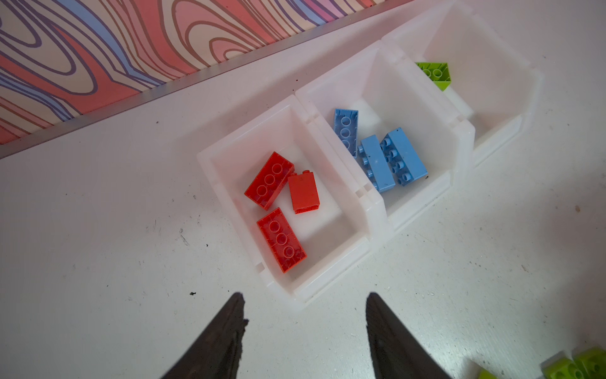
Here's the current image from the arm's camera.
[INFO] gripper tip distance to the small blue lego at (346, 116): 242 mm.
[INFO] range to the lime green lego at (434, 69): 311 mm.
[INFO] Camera frame vertical offset sign from the tool axis for the lime green lego at (434, 69): Up.
[INFO] gripper approach distance the red lego at (274, 226): 146 mm.
